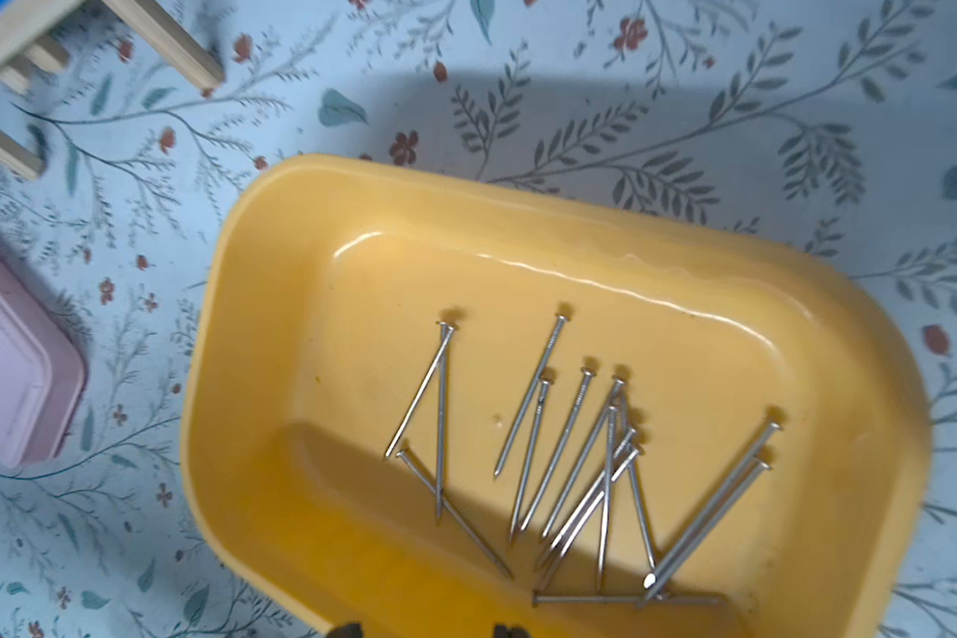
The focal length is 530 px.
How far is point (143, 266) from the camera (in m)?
0.349
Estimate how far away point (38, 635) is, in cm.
39.9
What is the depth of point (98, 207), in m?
0.369
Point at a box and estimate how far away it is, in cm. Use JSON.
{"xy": [246, 346], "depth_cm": 25.0}
